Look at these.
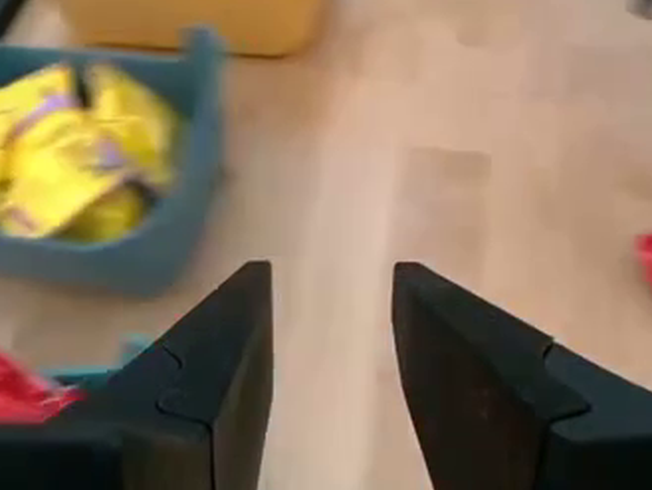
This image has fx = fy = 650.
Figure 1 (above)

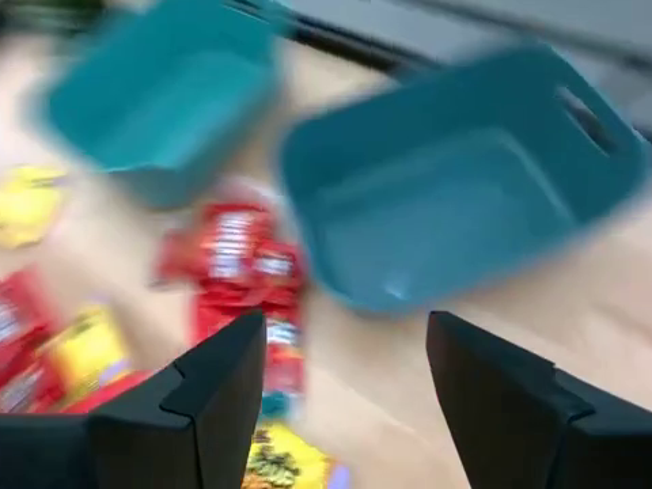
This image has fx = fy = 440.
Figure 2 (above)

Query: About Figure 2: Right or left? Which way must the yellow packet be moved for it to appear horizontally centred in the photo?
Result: right
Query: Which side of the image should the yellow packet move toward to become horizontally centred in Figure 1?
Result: right
